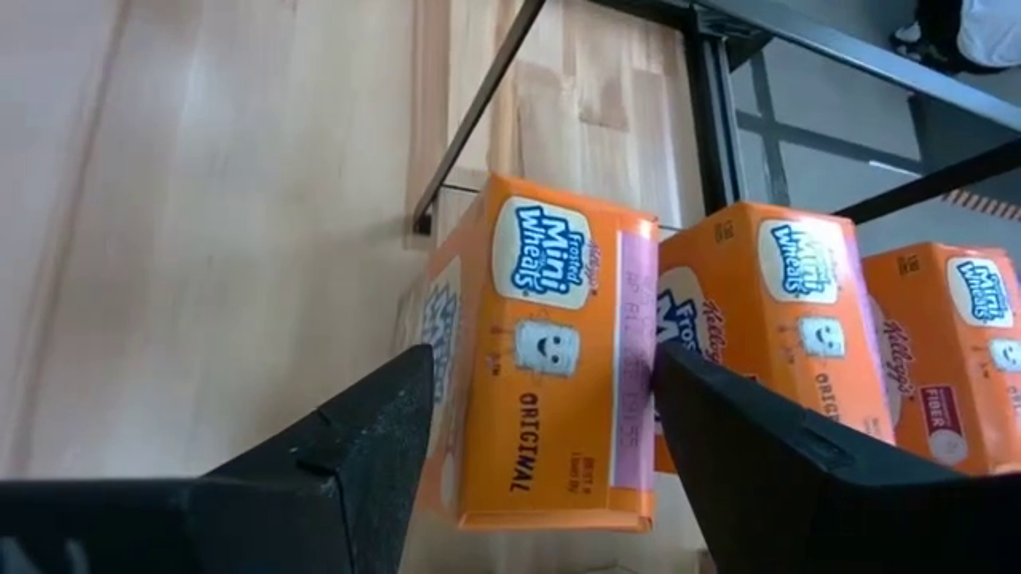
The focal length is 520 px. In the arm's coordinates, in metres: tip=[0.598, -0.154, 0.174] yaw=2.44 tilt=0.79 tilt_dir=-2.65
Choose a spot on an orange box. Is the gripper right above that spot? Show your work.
Orange box: at (942, 286)
Going straight down, the gripper lands at: (558, 372)
Error right in the image: about 0.133 m
Error up in the image: about 0.035 m
Image right, in the arm's axes = (cos(yaw), sin(yaw)) = (cos(2.44), sin(2.44)) = (-0.764, 0.645)
Image up, in the arm's axes = (-sin(yaw), cos(yaw)) = (-0.645, -0.764)
Move = error right * image right + error up * image up = 0.133 * (-0.764, 0.645) + 0.035 * (-0.645, -0.764) = (-0.124, 0.059) m
New position = tip + move = (0.598, -0.154) + (-0.124, 0.059) = (0.474, -0.095) m
Length of the move = sqrt((-0.124)^2 + 0.059^2) = 0.137 m
Lined up (within 0.02 m)? 0.137 >= 0.02, so no
